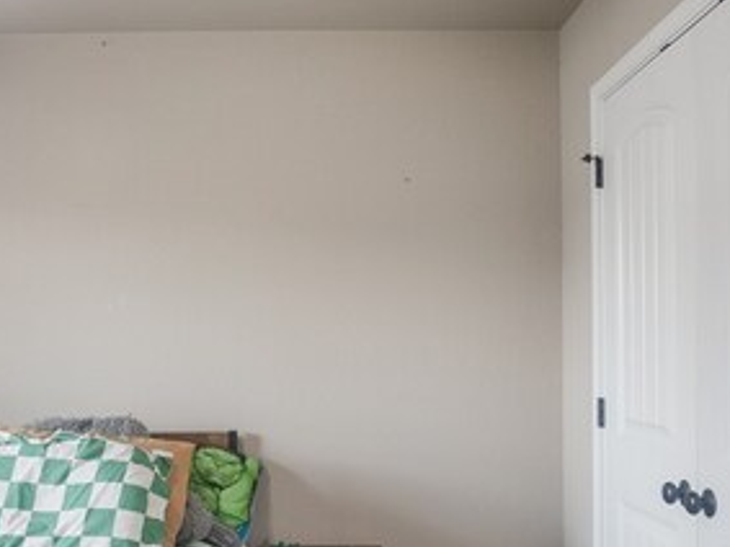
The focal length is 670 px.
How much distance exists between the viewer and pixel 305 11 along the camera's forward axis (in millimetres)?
2651

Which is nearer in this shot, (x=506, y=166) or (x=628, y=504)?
(x=628, y=504)

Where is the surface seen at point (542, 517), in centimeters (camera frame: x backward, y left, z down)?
(-275, -65, 96)

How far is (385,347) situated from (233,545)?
983 millimetres

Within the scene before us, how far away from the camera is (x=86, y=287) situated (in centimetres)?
249

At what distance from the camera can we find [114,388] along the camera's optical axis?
2.46 meters

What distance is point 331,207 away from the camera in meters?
2.74

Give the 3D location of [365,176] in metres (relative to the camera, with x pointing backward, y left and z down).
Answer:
(-2.79, 0.04, -0.36)

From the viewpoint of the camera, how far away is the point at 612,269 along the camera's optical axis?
2489 mm

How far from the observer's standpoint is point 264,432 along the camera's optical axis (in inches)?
101

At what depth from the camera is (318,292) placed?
2.69 meters

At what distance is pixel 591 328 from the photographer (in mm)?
2588

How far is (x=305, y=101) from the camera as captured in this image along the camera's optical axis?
2.78 metres

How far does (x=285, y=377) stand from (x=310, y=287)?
370 millimetres

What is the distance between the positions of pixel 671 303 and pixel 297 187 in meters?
1.32

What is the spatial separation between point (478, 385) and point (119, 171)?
5.40 ft

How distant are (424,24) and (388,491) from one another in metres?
1.81

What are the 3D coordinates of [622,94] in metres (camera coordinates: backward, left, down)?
(-2.47, -0.75, -0.53)

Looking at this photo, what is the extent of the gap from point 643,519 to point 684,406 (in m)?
0.42

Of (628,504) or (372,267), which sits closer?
(628,504)
